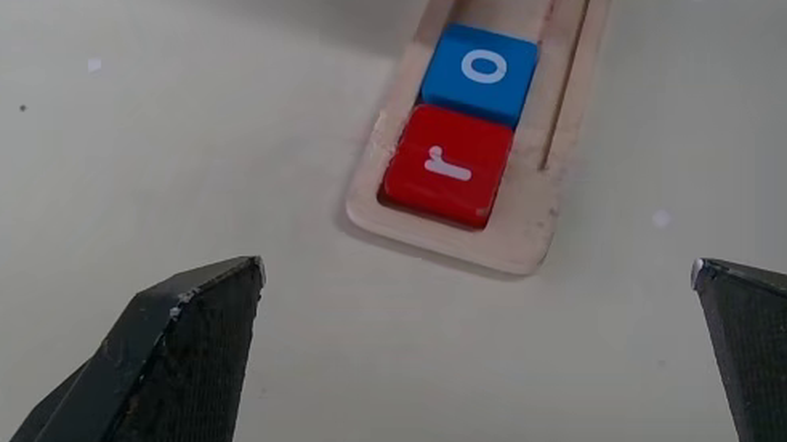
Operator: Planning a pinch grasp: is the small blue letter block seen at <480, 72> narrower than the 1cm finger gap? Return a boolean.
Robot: false
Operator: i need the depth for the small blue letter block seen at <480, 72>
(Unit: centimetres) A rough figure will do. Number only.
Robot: 20
